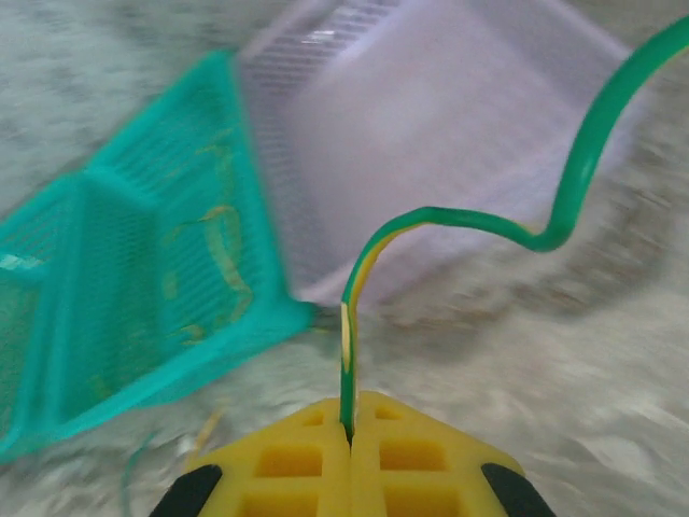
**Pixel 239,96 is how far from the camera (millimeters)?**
Around 411 mm.

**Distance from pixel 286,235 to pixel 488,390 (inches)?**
It comes to 7.3 in.

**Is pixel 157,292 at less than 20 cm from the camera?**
No

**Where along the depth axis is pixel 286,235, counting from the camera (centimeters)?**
33.2 cm or so.

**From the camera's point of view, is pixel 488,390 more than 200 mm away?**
Yes

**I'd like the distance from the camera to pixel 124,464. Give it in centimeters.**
Estimated at 44.3 cm.

